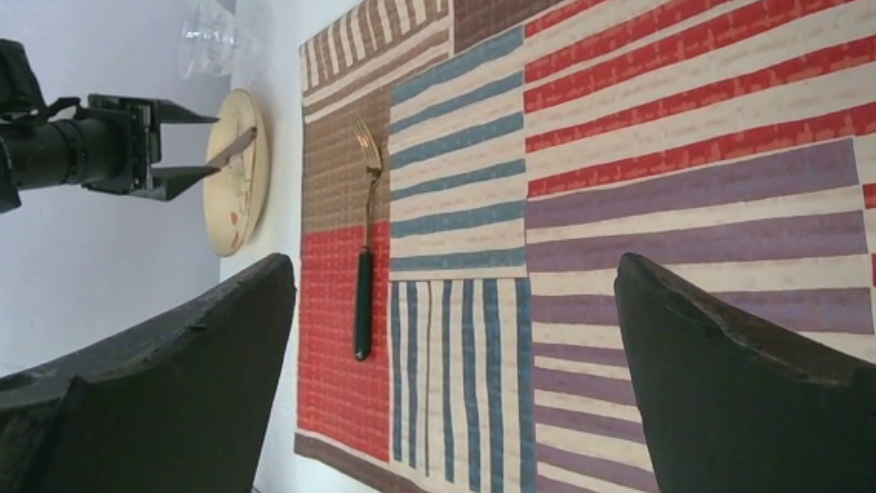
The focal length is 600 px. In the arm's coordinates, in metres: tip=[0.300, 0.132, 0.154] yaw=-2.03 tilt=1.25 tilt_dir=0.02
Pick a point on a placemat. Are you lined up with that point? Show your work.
Placemat: pixel (673, 57)
Spot straight below the gripper: (753, 262)
Offset right in the picture ≈ -0.032 m
Offset up in the picture ≈ 0.092 m
Picture right, in the arm's axes = (cos(yaw), sin(yaw)) = (cos(-2.03), sin(-2.03)) = (-0.443, -0.896)
Picture up, in the arm's axes = (-sin(yaw), cos(yaw)) = (0.896, -0.443)
Move = offset right * picture right + offset up * picture up = -0.032 * (-0.443, -0.896) + 0.092 * (0.896, -0.443) = (0.097, -0.012) m
Goal = tip + move = (0.300, 0.132) + (0.097, -0.012) = (0.397, 0.120) m
Distance to move = sqrt(0.097^2 + (-0.012)^2) = 0.098 m
Lined up (within 0.02 m)? 0.098 >= 0.02, so no
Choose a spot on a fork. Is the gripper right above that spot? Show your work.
Fork: pixel (371, 153)
Spot straight below the gripper: (753, 262)
Offset right in the picture ≈ -0.307 m
Offset up in the picture ≈ 0.086 m
Picture right, in the arm's axes = (cos(yaw), sin(yaw)) = (cos(-2.03), sin(-2.03)) = (-0.443, -0.896)
Picture up, in the arm's axes = (-sin(yaw), cos(yaw)) = (0.896, -0.443)
Move = offset right * picture right + offset up * picture up = -0.307 * (-0.443, -0.896) + 0.086 * (0.896, -0.443) = (0.213, 0.237) m
Goal = tip + move = (0.300, 0.132) + (0.213, 0.237) = (0.513, 0.369) m
Distance to move = sqrt(0.213^2 + 0.237^2) = 0.319 m
Lined up (within 0.02 m)? 0.319 >= 0.02, so no
